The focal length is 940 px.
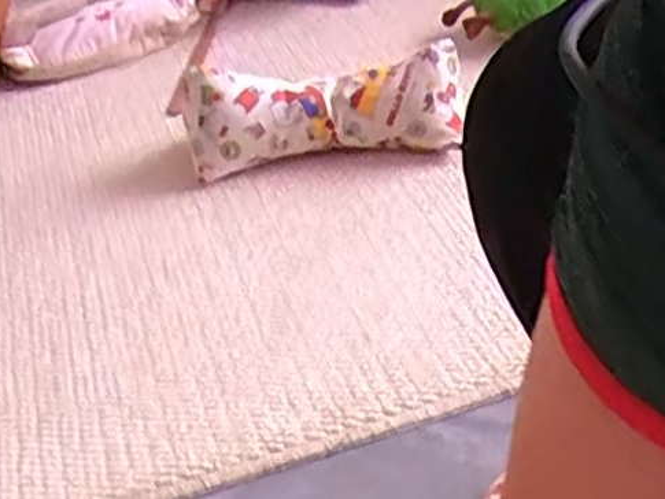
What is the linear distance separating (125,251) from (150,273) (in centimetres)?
6.9

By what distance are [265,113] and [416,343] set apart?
15.31 inches

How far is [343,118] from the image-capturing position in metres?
1.099

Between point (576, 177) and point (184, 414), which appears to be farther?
point (184, 414)

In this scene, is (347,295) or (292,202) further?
(292,202)

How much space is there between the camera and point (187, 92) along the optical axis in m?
1.128

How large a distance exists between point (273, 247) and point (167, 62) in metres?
0.894

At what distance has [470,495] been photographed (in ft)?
2.277

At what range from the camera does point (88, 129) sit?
1334 millimetres

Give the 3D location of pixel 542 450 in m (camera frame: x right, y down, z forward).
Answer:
(0.074, 0.071, 0.328)

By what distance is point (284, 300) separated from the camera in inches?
35.63

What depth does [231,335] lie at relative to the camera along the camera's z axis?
0.871m

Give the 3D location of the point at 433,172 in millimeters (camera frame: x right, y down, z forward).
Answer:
(115, -87, 1053)

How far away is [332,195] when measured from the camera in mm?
1040

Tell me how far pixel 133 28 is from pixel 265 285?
778mm

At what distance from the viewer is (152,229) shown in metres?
1.035

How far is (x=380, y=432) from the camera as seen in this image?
760mm

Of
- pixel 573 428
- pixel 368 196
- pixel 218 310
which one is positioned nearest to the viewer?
pixel 573 428

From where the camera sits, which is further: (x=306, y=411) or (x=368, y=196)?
(x=368, y=196)

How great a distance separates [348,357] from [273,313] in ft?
0.323

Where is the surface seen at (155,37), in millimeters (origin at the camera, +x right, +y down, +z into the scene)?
(-319, -382, 1699)

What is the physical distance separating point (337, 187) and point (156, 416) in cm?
36.2

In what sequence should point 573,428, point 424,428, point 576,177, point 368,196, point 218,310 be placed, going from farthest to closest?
point 368,196
point 218,310
point 424,428
point 573,428
point 576,177
